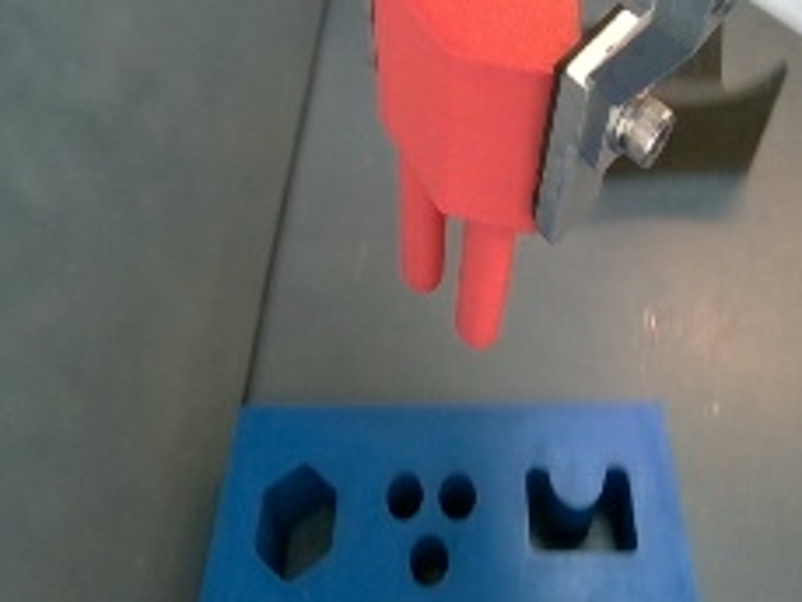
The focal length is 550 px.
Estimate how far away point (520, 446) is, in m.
0.282
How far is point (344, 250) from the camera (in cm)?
41.7
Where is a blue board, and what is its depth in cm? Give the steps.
Location: (457, 600)
Edges: (215, 537), (684, 537)
Size in the image = 684 - 215 = 469 px
Real size: about 22.7 cm
Depth = focal length * real size / size in the image = 550 * 22.7 / 469 = 26.6 cm
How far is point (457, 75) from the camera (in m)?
0.118
